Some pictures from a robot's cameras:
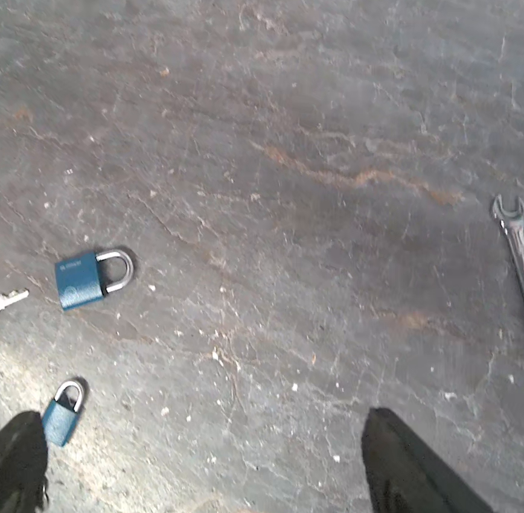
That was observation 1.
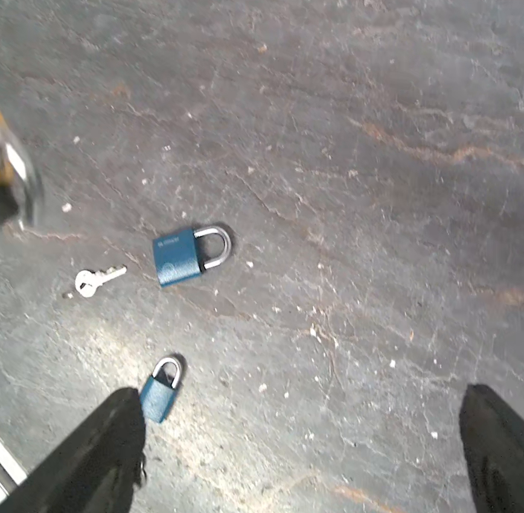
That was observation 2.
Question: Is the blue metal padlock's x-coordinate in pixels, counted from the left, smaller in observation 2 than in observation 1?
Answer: no

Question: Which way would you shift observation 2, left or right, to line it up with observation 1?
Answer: left

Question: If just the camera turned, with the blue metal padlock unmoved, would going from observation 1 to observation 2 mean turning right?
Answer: no

